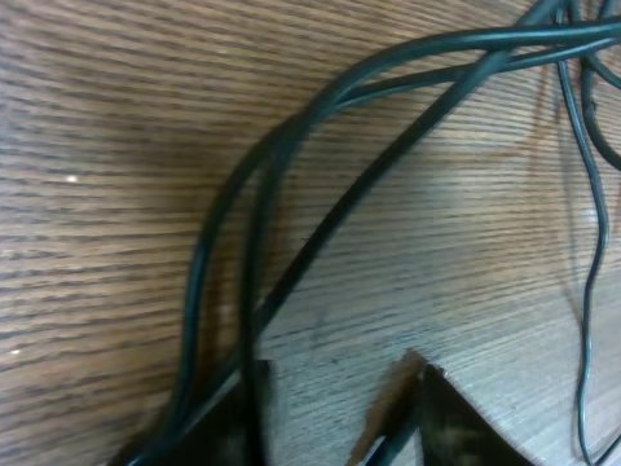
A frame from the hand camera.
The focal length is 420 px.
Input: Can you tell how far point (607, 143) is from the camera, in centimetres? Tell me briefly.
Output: The camera is separated from point (607, 143) by 16.8cm.
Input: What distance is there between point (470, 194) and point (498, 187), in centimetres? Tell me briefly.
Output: Taking depth into account, point (470, 194) and point (498, 187) are 1.5cm apart.
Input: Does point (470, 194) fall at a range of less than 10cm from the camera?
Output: No.
